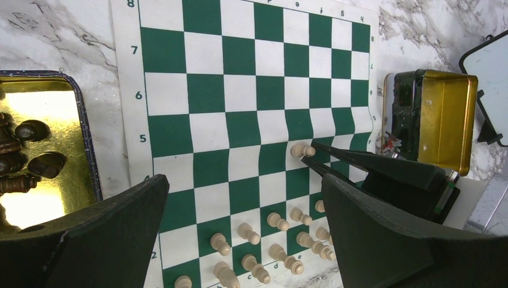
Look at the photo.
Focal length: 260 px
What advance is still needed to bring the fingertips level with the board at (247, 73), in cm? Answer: 15.1 cm
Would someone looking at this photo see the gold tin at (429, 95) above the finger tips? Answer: Yes
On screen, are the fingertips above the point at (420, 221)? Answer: Yes
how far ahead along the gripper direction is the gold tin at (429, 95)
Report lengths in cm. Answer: 27.2 cm
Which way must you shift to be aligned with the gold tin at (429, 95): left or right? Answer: Right
